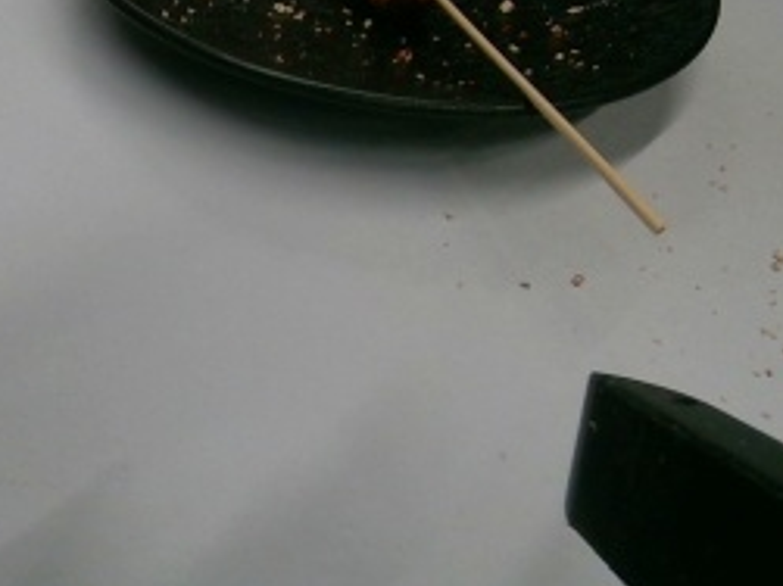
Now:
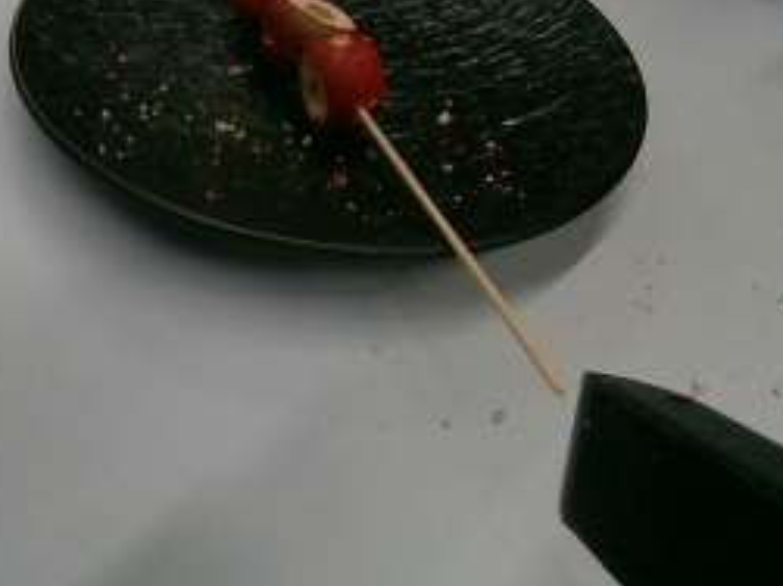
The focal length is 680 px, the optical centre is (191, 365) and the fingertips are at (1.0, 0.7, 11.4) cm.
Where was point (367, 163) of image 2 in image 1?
[431, 45]
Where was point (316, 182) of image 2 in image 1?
[381, 57]
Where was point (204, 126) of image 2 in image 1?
[262, 7]
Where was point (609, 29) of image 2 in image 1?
out of view
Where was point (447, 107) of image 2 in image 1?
out of view
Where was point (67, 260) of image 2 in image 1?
[128, 135]
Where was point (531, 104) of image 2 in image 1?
out of view
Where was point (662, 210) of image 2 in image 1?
[730, 99]
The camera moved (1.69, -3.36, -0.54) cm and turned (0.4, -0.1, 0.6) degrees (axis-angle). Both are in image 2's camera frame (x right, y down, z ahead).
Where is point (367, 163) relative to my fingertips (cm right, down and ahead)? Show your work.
In image 1: (431, 45)
Lens distortion: small
With the camera's turn undone = (431, 45) rotated by (-0.4, 0.1, -0.6) degrees = (428, 48)
Parallax in y = 48 − 163 = -115 px
Pixels from centre = 48 − 365 = -317 px
Depth = (focal length × move down − pixels from centre × move ahead) ÷ parallax = (680 × (-3.36) − (-317) × (-0.54)) ÷ (-115) = (-2284.8 − 171.18) ÷ (-115) = -2455.98 ÷ (-115) = 21.4 cm
Right of the camera = (x − centre x) × depth ÷ focal length = (367 − 191) × 21.4 ÷ 680 = 5.5 cm
Down from the camera = (y − centre y) × depth ÷ focal length = (163 − 365) × 21.4 ÷ 680 = -6.4 cm
Offset = (right, down, depth) − fingertips = (5.5, -6.4, 21.4) − (1.0, 0.7, 11.4) = (4.5, -7.1, 10.0) cm
Between the fingers? no
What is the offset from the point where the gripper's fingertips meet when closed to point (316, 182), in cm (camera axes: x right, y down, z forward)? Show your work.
In image 1: (381, 57)
Lens distortion: small
With the camera's turn undone = (381, 57) rotated by (-0.4, 0.1, -0.6) degrees = (378, 61)
Parallax in y = 61 − 182 = -121 px
Pixels from centre = 61 − 365 = -304 px
Depth = (focal length × move down − pixels from centre × move ahead) ÷ parallax = (680 × (-3.36) − (-304) × (-0.54)) ÷ (-121) = (-2284.8 − 164.16) ÷ (-121) = -2448.96 ÷ (-121) = 20.2 cm
Right of the camera = (x − centre x) × depth ÷ focal length = (316 − 191) × 20.2 ÷ 680 = 3.7 cm
Down from the camera = (y − centre y) × depth ÷ focal length = (182 − 365) × 20.2 ÷ 680 = -5.4 cm
Offset = (right, down, depth) − fingertips = (3.7, -5.4, 20.2) − (1.0, 0.7, 11.4) = (2.7, -6.1, 8.8) cm
Between the fingers? no
